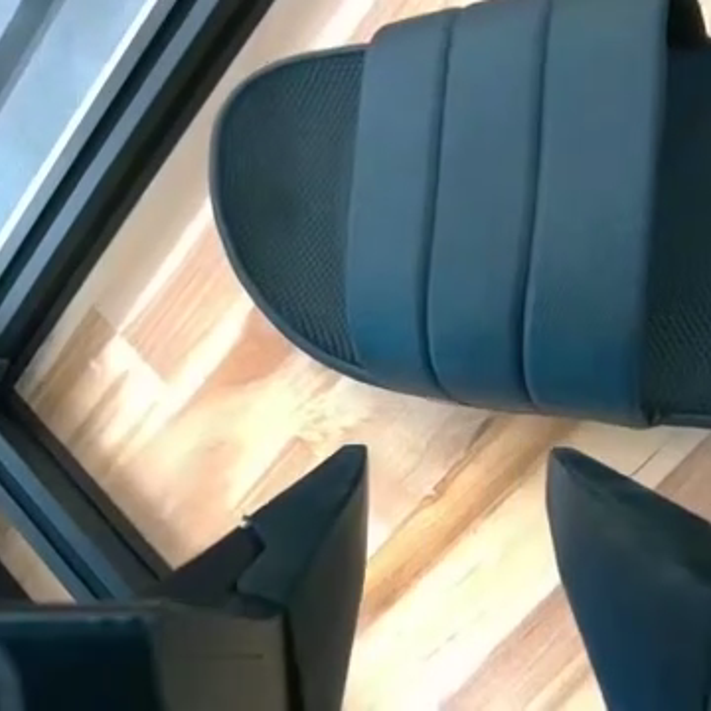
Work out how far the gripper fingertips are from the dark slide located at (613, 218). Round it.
2 inches
